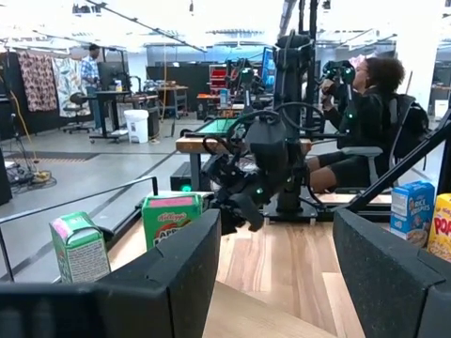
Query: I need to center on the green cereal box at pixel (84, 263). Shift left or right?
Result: Left, no doubt.
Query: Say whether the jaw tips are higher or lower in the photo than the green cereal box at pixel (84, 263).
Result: In the photo, the jaw tips appear higher than the green cereal box at pixel (84, 263).
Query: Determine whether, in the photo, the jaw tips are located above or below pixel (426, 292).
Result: In the photo, the jaw tips are above pixel (426, 292).
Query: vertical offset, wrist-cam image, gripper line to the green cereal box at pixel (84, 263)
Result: Approximately 0.141 metres down.
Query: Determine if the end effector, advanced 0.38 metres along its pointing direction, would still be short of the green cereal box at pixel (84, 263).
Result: no
